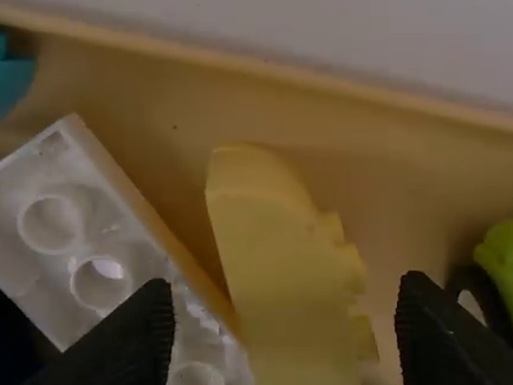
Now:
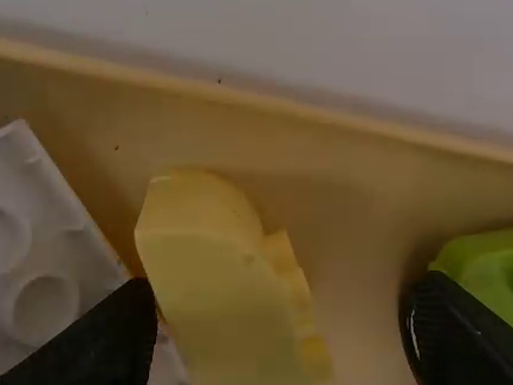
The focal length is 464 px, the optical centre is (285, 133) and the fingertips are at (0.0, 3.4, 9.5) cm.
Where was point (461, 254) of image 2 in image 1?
[508, 237]
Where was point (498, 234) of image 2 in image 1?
out of view
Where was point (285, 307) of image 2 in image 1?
[340, 282]
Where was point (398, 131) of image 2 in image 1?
[446, 109]
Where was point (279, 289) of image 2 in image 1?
[336, 262]
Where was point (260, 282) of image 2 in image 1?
[320, 252]
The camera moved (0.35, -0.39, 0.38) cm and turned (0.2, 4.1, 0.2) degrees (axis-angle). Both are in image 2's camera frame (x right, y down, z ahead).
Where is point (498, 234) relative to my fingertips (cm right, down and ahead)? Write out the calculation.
Same point in image 1: out of view, so can't triangulate
Estimated depth ≈ 11.3 cm
Right of the camera = (x − centre x) × depth / focal length = (498 − 285) × 11.3 / 464 = 5.2 cm
Down from the camera = (y − centre y) × depth / focal length = (234 − 133) × 11.3 / 464 = 2.5 cm
From the fingertips = (right, down, depth) − fingertips = (5.2, 2.5, 11.3) − (0.0, 3.4, 9.5) = (5.2, -0.9, 1.8) cm
Would the fingertips close on that exact spot? no
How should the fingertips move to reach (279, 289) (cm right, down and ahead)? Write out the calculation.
Same point in image 1: (336, 262)
Lens distortion: small
Corrected for the turn = (336, 262) rotated by (-0.2, -4.1, -0.2) degrees = (303, 263)
Parallax in y = 263 − 289 = -26 px
Pixels from centre = 263 − 133 = 130 px
Depth = (focal length × move down − pixels from centre × move ahead) / parallax = (464 × (-0.39) − 130 × 0.38) / (-26) = (-180.96 − 49.4) / (-26) = -230.36 / (-26) = 8.9 cm
Right of the camera = (x − centre x) × depth / focal length = (279 − 285) × 8.9 / 464 = -0.1 cm
Down from the camera = (y − centre y) × depth / focal length = (289 − 133) × 8.9 / 464 = 3.0 cm
From the fingertips = (right, down, depth) − fingertips = (-0.1, 3.0, 8.9) − (0.0, 3.4, 9.5) = (-0.1, -0.4, -0.6) cm
Would the fingertips close on that exact spot? yes
